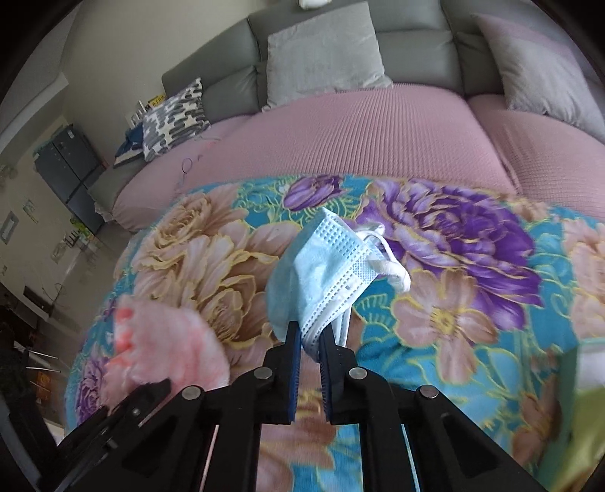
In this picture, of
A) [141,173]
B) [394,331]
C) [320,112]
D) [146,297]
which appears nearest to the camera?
[394,331]

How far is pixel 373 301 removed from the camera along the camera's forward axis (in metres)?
0.17

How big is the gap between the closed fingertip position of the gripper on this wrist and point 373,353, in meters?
0.05

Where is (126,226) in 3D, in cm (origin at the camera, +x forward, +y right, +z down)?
(90.0, -91.1, -20.4)

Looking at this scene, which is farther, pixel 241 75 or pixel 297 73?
pixel 241 75

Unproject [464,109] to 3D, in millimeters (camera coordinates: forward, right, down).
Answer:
(354, 368, -370)

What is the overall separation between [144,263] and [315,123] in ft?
1.33

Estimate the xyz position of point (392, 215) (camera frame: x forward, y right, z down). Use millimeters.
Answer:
(210, 82, -50)

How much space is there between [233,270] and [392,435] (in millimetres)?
215

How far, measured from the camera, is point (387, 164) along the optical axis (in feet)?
0.88

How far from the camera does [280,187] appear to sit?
0.986 feet

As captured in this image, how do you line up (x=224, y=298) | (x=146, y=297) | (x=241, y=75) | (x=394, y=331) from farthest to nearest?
1. (x=241, y=75)
2. (x=146, y=297)
3. (x=224, y=298)
4. (x=394, y=331)

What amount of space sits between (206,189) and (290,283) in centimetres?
34.7

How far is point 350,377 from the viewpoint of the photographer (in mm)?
75

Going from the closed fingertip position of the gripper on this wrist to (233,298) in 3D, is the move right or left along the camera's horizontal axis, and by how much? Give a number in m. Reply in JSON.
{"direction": "left", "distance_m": 0.071}

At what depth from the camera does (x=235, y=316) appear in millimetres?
202

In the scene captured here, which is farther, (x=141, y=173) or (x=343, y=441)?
(x=141, y=173)

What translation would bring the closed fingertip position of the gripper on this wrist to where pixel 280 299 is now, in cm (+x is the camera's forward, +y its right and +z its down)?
(0.6, -1.6, -1.8)

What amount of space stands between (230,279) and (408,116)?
15.53 inches

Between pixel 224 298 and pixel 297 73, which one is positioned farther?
pixel 297 73

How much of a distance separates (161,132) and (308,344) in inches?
45.16

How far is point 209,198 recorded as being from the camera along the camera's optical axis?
0.35 m

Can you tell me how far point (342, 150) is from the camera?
0.31 metres

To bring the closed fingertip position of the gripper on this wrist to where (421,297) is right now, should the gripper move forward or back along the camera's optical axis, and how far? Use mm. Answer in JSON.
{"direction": "forward", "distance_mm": 29}

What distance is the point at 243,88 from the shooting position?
0.75m

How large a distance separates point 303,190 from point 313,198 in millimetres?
26

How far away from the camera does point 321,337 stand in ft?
0.36
